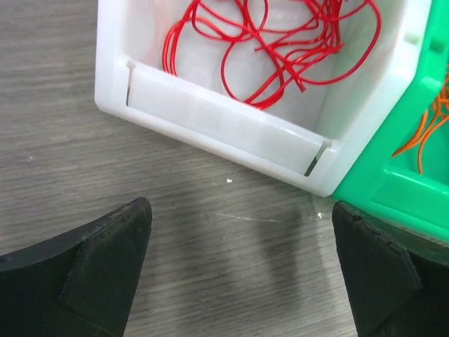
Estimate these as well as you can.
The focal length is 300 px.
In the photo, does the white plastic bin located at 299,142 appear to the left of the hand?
Nope.
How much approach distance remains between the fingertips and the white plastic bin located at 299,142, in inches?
0.4 inches.
